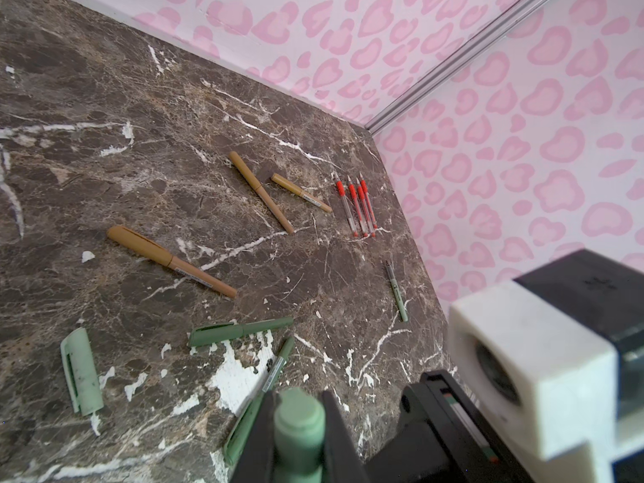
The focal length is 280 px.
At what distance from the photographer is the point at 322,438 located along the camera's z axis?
0.071m

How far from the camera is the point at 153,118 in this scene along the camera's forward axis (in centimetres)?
32.5

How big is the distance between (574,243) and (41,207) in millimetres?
907

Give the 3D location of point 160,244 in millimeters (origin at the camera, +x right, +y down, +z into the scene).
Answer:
(-167, 3, 278)

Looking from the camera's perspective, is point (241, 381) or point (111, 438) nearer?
point (111, 438)

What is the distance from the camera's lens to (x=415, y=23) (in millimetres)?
611

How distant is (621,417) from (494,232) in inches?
30.46

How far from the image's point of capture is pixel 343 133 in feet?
2.336

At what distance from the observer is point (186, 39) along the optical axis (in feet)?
1.410

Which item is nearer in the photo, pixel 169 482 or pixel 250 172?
pixel 169 482

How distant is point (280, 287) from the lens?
37.9 centimetres

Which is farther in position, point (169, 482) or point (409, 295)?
point (409, 295)

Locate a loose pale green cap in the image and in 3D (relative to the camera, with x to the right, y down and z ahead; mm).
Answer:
(81, 371), at (-176, 89, 190)

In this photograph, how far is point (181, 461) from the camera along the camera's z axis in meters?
0.227

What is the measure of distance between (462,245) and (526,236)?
0.137 m

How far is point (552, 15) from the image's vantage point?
66.1 cm

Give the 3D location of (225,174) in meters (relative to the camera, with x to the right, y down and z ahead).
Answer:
(-0.134, -0.086, 0.378)
